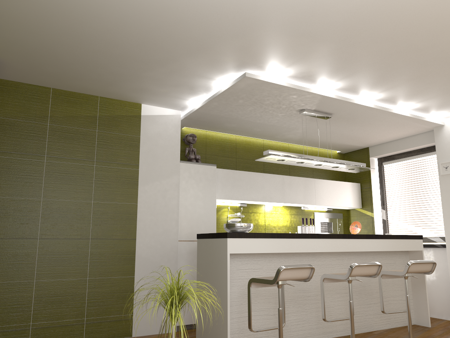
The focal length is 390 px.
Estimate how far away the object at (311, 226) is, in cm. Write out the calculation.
Edge pixels: (311, 218), (311, 232)
True size ≈ 23.6 cm
Size in pixels = 232 - 218 = 14 px
Depth = focal length × true size / size in pixels = 390 × 23.6 / 14 = 657.4 cm
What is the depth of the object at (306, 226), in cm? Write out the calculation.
Edge pixels: (306, 217), (306, 233)
True size ≈ 25.2 cm
Size in pixels = 233 - 217 = 16 px
Depth = focal length × true size / size in pixels = 390 × 25.2 / 16 = 614.2 cm
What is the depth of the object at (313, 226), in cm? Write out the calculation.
Edge pixels: (313, 218), (313, 233)
True size ≈ 24.6 cm
Size in pixels = 233 - 218 = 15 px
Depth = focal length × true size / size in pixels = 390 × 24.6 / 15 = 639.6 cm
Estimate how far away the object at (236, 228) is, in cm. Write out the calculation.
Edge pixels: (223, 227), (253, 227)
True size ≈ 30.9 cm
Size in pixels = 253 - 223 = 30 px
Depth = focal length × true size / size in pixels = 390 × 30.9 / 30 = 401.7 cm
